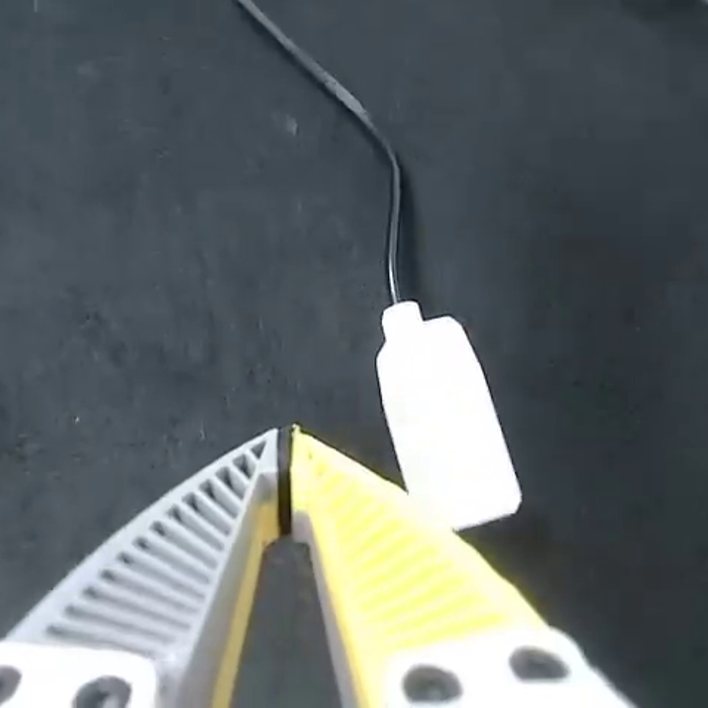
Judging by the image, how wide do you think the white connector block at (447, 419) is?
~1.0 inches.
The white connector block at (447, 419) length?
~2.3 inches.
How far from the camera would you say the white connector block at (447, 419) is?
~6.3 inches.
